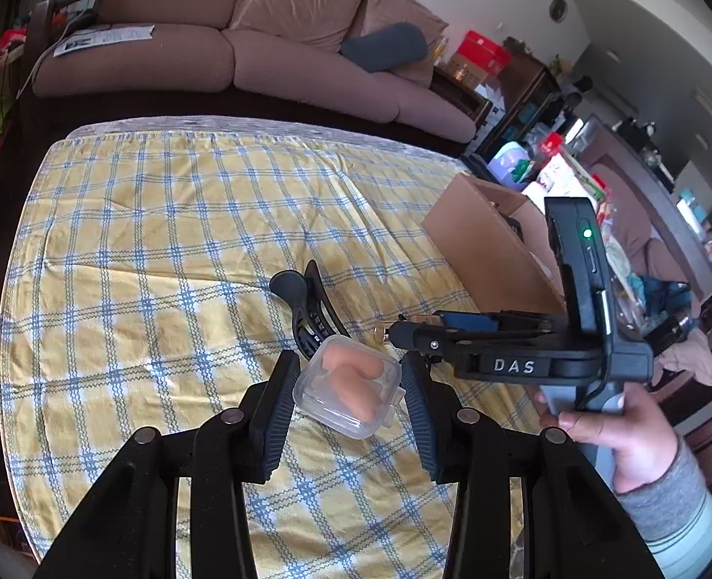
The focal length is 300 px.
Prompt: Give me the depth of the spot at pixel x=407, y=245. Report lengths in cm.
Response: It's 32.9 cm away.

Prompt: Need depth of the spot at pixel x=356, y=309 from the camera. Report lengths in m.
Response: That's 0.239 m.

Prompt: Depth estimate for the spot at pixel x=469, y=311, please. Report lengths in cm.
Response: The depth is 31.0 cm.

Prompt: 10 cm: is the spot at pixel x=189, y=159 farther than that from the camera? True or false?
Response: true

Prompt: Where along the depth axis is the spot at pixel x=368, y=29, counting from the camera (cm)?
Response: Approximately 105.8 cm.

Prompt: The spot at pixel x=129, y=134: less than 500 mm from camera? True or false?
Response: true

